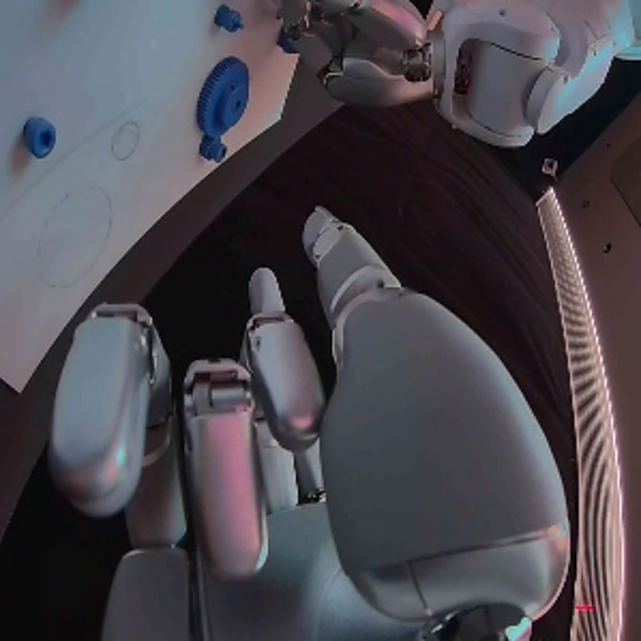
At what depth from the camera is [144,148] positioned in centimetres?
17.8

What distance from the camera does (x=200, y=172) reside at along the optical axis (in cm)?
27.0

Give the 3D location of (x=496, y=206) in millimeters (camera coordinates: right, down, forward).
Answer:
(1148, -614, 1625)

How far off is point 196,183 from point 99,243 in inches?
4.76

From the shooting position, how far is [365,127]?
132.3 cm

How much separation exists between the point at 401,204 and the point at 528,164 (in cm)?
199.0

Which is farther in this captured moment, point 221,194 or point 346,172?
point 346,172

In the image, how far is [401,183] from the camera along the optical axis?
1.22 m

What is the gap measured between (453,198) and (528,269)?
2.081 feet

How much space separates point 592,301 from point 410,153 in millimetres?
1360

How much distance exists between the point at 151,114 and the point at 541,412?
1394mm

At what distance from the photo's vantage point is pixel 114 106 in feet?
0.40

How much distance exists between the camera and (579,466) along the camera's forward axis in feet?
3.01

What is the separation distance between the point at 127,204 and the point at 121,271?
0.06 m

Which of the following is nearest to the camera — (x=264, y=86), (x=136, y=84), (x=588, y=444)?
(x=136, y=84)

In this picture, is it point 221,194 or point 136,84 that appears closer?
point 136,84

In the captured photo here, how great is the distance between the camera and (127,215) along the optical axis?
7.77 inches

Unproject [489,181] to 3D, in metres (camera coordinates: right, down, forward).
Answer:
(1.230, -0.838, 1.799)

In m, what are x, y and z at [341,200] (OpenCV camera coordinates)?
(0.074, -0.346, 1.000)

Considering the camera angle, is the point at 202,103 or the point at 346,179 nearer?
the point at 202,103

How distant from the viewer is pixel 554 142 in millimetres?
1958

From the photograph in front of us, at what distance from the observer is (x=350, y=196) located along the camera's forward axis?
3.374 feet

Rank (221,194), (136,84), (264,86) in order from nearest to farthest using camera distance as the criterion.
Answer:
(136,84), (264,86), (221,194)
